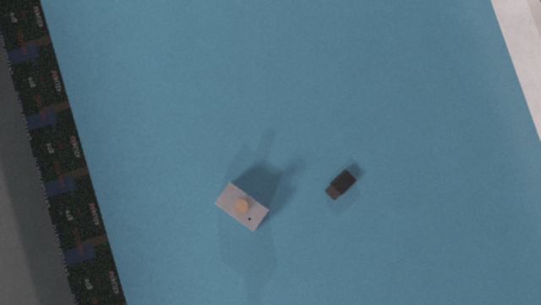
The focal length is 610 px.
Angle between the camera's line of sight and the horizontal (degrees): 84
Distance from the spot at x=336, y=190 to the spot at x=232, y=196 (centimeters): 17.5
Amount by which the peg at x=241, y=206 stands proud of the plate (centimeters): 3.6
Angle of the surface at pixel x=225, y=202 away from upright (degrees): 90
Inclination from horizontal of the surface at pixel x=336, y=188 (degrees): 6
